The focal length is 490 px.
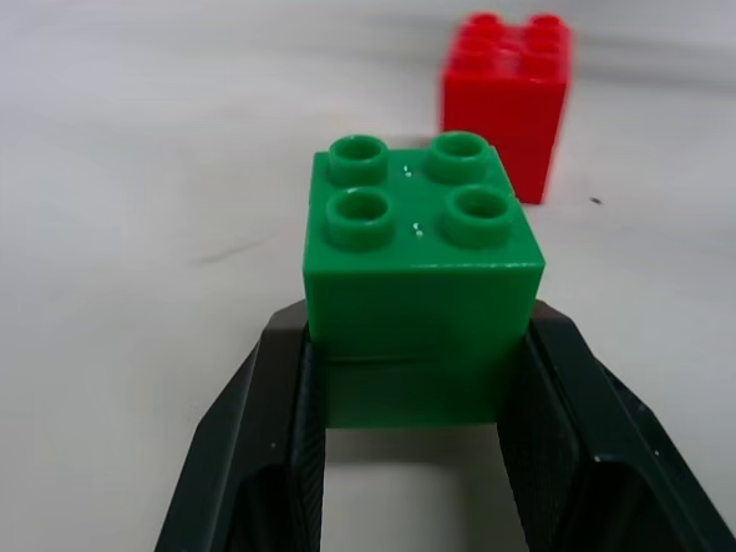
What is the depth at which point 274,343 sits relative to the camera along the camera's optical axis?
0.07 m

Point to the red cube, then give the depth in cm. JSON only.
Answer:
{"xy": [508, 89], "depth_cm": 12.3}

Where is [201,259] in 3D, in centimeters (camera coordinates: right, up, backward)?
(-4.7, 0.5, -13.8)

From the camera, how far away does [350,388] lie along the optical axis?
0.08 metres

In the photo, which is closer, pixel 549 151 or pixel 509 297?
pixel 509 297

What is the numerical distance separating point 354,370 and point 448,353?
0.60 inches

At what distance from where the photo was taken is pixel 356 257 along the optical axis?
0.228ft

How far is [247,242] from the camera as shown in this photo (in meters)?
0.14

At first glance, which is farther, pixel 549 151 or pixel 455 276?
pixel 549 151

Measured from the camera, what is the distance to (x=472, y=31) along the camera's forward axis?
0.454 ft

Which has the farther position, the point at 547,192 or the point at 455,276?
the point at 547,192

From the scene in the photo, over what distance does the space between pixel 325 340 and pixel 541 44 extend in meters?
0.10

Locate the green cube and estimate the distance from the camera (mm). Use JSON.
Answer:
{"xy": [424, 294], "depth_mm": 70}

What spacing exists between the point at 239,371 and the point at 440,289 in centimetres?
3.2

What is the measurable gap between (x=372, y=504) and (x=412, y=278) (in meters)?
0.04

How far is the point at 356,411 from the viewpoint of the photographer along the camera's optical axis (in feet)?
0.29

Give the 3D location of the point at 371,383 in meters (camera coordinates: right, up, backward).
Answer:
(0.001, -0.018, -0.081)

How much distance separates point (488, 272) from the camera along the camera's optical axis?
6.7cm

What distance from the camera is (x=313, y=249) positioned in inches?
2.79
